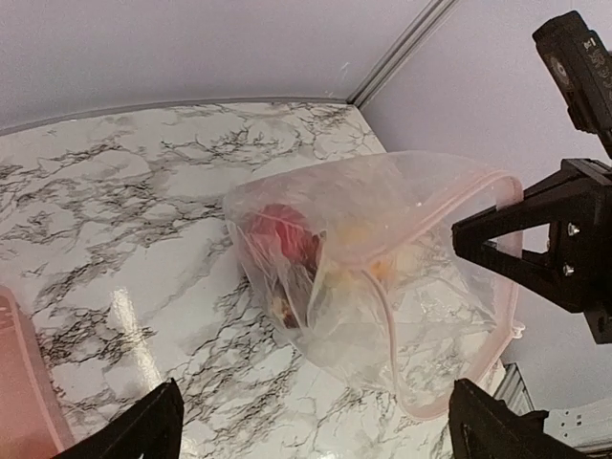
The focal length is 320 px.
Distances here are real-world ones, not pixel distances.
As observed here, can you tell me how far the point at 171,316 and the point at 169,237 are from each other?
3.80 inches

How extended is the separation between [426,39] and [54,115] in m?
0.701

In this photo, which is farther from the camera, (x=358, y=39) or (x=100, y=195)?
(x=358, y=39)

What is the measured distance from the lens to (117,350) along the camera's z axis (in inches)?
10.86

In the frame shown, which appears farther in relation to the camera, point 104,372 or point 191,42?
point 191,42

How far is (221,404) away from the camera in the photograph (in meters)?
0.305

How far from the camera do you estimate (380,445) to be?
14.39 inches

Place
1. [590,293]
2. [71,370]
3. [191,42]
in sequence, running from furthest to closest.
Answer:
[191,42] → [71,370] → [590,293]

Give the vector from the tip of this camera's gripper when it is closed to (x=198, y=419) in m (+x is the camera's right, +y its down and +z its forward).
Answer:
(-0.119, 0.138, 0.192)

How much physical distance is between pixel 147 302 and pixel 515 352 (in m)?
0.721

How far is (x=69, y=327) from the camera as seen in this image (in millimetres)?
259

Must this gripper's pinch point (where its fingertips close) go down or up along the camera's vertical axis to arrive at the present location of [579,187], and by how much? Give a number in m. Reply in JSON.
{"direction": "up", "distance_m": 0.074}

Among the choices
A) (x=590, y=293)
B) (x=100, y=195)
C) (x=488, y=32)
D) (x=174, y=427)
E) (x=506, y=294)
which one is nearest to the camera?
(x=174, y=427)

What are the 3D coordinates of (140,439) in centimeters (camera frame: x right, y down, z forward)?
(-4.6, 5.4, 6.6)

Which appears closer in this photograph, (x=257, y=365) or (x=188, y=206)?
(x=257, y=365)

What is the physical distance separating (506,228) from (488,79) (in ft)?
1.741

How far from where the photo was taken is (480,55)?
19.69 inches

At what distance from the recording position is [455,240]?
0.519 feet

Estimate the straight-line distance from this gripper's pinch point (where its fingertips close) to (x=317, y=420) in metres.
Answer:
0.305

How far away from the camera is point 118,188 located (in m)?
0.353

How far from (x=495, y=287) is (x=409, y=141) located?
0.573 meters

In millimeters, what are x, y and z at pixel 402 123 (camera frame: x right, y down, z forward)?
(203, -252, 679)

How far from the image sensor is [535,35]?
0.340 feet

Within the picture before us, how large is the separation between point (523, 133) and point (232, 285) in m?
0.554

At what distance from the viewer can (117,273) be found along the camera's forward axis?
311 millimetres

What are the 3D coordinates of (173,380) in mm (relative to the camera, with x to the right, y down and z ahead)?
(-144, 150, 293)

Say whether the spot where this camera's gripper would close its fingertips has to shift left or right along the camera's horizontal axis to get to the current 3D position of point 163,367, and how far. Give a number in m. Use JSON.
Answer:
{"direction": "left", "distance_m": 0.155}
